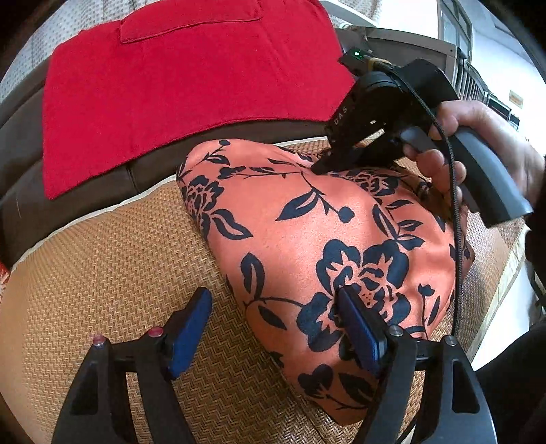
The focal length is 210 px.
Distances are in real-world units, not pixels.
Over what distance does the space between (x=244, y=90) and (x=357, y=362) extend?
53.4 cm

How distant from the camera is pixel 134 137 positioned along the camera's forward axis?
0.334m

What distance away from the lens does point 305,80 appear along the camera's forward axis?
1.576 ft

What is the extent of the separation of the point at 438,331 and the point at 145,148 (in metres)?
0.569

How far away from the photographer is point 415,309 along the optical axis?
0.107 m

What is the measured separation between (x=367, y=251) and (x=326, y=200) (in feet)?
0.161

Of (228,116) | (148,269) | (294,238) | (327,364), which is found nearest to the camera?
(327,364)

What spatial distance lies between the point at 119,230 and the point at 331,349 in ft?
1.093

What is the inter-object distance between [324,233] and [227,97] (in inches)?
16.91

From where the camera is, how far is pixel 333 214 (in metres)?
0.150

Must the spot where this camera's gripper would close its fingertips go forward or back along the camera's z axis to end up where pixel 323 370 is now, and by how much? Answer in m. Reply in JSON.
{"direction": "back", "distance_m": 0.031}

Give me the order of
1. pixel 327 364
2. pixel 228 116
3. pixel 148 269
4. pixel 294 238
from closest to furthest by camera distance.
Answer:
pixel 327 364
pixel 294 238
pixel 148 269
pixel 228 116

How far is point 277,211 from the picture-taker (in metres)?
0.150

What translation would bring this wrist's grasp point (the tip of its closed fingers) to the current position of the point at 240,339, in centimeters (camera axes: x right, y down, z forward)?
(-2.8, 5.8, 3.8)

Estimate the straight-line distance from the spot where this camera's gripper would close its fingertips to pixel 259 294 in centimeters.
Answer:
0.9

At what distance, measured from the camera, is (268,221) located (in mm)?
146

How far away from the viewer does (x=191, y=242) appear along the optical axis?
24.9 cm

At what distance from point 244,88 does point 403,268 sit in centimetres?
49.5

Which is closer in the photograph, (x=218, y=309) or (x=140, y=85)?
(x=218, y=309)

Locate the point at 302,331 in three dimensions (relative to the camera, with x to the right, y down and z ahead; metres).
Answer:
(0.018, 0.057, 0.113)

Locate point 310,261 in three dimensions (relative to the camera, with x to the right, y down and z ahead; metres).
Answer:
(0.024, 0.017, 0.131)

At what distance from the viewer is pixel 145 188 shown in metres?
0.414

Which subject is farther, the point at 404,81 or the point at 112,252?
the point at 112,252

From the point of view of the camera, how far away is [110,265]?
0.227m

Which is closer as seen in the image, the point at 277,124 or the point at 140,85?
the point at 140,85

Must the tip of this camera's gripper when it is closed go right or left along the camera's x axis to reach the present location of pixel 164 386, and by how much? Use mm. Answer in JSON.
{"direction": "left", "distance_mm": 35}

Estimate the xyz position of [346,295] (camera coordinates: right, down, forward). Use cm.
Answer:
(4.2, 3.4, 10.9)
